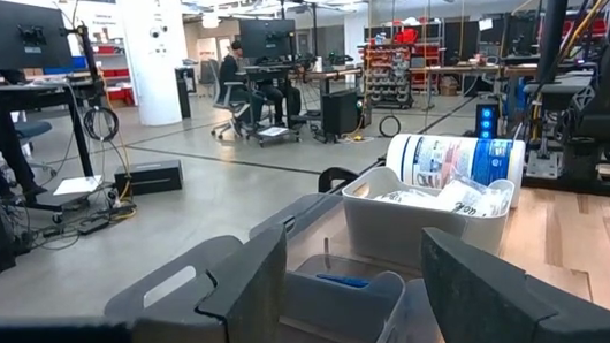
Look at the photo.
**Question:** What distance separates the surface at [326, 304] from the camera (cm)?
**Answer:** Approximately 29.4 centimetres

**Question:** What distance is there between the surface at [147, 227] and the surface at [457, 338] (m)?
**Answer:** Approximately 2.255 metres

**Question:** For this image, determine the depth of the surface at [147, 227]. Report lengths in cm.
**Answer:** Approximately 212.4 centimetres

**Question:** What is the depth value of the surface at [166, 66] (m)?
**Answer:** Approximately 4.285 metres

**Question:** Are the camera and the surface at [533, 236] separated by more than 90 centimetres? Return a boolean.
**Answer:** False

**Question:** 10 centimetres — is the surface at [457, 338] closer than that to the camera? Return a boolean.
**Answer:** True

